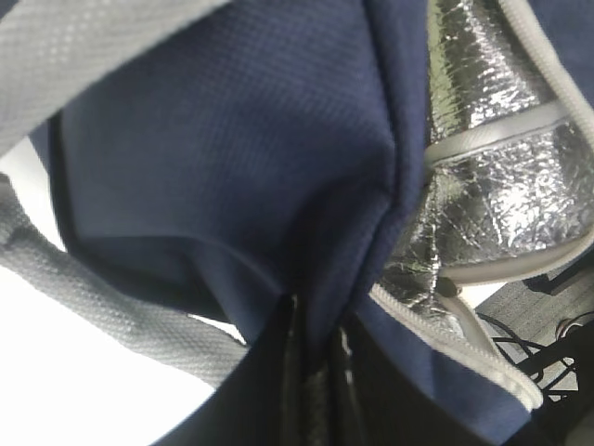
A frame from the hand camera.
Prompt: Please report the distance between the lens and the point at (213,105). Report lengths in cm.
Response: 10

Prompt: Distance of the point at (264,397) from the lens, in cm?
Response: 7

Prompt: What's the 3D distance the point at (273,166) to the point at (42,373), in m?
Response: 0.22

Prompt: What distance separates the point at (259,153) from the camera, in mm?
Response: 104

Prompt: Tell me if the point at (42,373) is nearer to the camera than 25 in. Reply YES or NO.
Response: YES

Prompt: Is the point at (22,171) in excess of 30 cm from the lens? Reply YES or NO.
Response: NO

